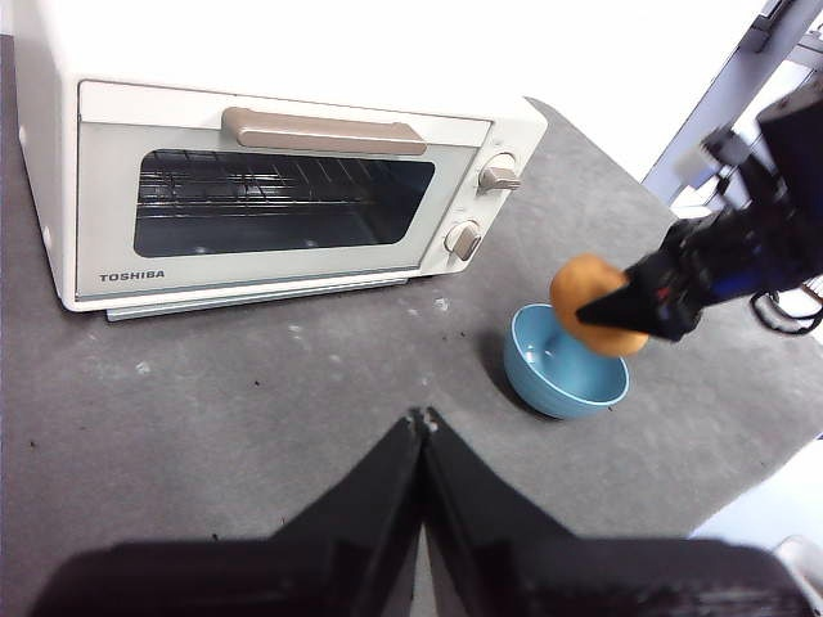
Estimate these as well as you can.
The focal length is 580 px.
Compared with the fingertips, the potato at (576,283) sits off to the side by 12.8 centimeters right.
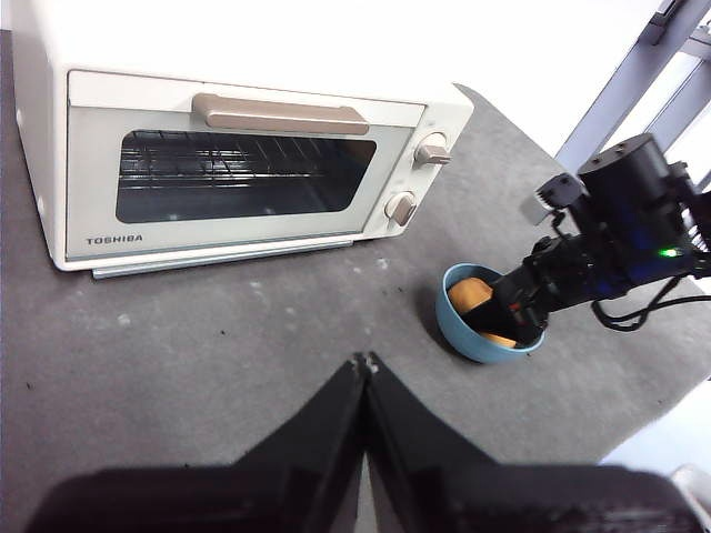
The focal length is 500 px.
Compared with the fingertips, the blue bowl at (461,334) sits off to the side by 9.7 centimeters right.
